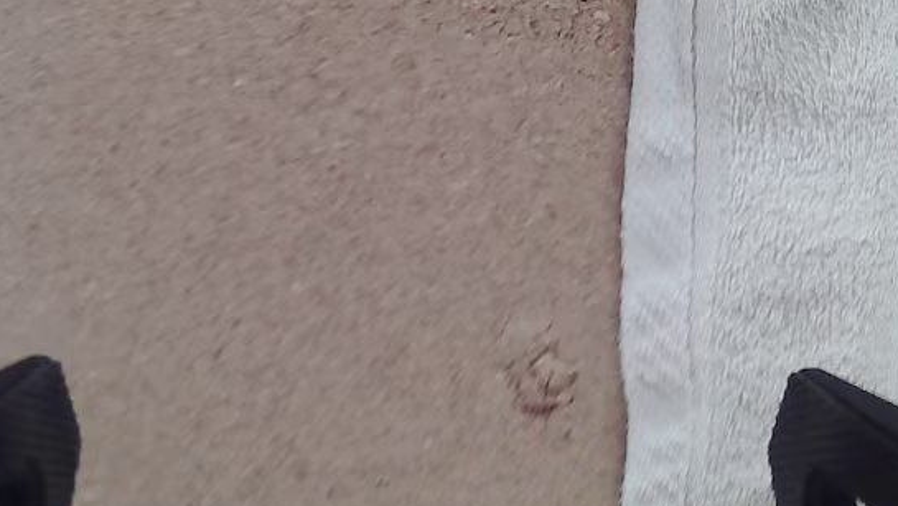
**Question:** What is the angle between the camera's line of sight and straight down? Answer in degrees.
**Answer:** 4 deg

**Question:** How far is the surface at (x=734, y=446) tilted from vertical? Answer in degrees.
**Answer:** 89 deg

